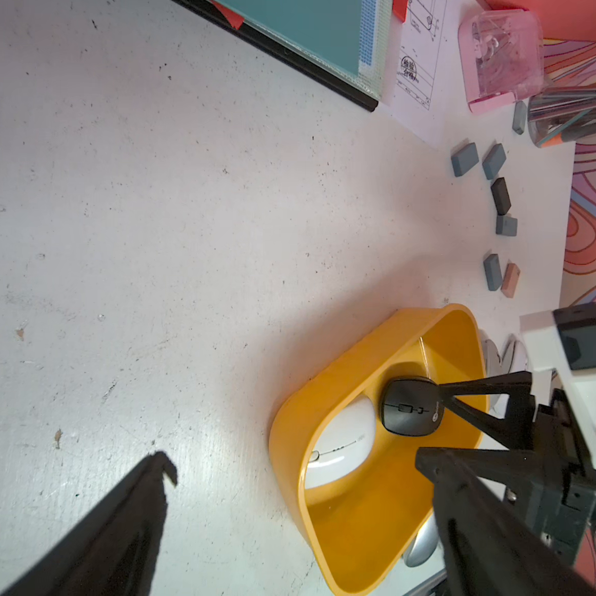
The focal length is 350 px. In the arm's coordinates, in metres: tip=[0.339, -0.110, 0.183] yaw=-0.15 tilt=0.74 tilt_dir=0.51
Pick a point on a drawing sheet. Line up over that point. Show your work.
Drawing sheet: pixel (422, 77)
Spot straight below the gripper: (151, 355)
Gap right in the image: about 0.285 m
Gap up in the image: about 0.249 m
Image right, in the arm's axes = (cos(yaw), sin(yaw)) = (cos(-0.15), sin(-0.15)) = (0.989, -0.149)
Image up, in the arm's axes = (-sin(yaw), cos(yaw)) = (0.149, 0.989)
Move = gap right * image right + gap up * image up = 0.285 * (0.989, -0.149) + 0.249 * (0.149, 0.989) = (0.319, 0.204) m
Goal = tip + move = (0.339, -0.110) + (0.319, 0.204) = (0.658, 0.094) m
Length of the move = sqrt(0.319^2 + 0.204^2) = 0.379 m
Lined up before the move (within 0.02 m)? 0.379 >= 0.02, so no
